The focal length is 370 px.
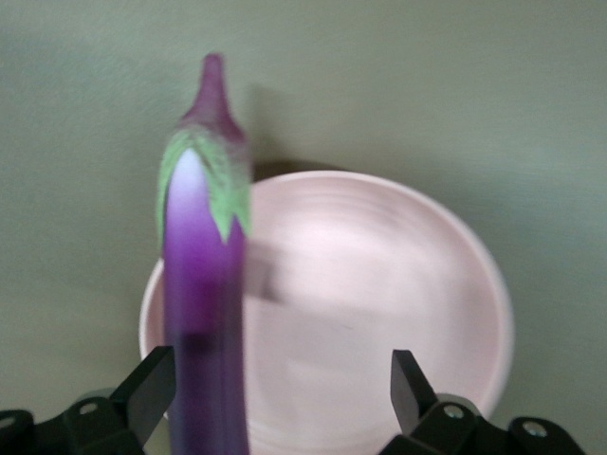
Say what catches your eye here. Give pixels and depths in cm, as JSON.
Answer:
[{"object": "purple eggplant", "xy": [201, 284], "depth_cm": 14.2}]

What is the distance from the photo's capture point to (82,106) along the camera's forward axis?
195mm

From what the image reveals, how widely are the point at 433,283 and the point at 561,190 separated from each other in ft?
0.293

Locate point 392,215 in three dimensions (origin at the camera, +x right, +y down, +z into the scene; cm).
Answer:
(4.6, -0.9, 19.6)

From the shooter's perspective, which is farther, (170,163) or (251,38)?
(251,38)

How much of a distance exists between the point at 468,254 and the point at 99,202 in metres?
0.206

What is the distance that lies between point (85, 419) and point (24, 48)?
0.625 ft

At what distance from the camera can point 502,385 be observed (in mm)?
239

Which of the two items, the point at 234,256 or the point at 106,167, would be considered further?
the point at 106,167

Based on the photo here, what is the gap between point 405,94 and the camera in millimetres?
193

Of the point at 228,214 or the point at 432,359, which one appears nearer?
the point at 228,214

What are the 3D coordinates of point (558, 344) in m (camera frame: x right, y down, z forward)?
(0.160, 0.072, 0.231)

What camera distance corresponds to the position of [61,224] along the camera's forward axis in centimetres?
21.2

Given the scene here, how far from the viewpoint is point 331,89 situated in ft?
0.632

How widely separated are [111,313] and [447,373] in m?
0.209

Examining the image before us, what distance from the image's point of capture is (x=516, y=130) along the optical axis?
0.649 ft

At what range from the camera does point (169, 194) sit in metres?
0.133

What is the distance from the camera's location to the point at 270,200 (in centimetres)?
19.4
